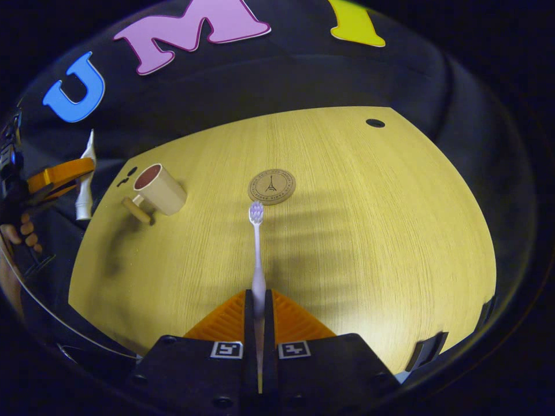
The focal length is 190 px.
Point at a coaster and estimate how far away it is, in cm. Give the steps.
Position in the image: (272, 186)
Endpoints: (248, 187), (295, 187)
Apparent span = 295 - 248 = 47 px
Physical span ~ 9.2 cm
Distance from the camera = focal length * physical span / apparent span = 190 * 9.2 / 47 = 37.2 cm
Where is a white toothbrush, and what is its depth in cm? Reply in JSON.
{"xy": [256, 208], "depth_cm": 17.7}
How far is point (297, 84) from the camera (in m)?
0.384
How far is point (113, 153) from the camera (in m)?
0.617
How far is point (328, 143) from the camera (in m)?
0.384
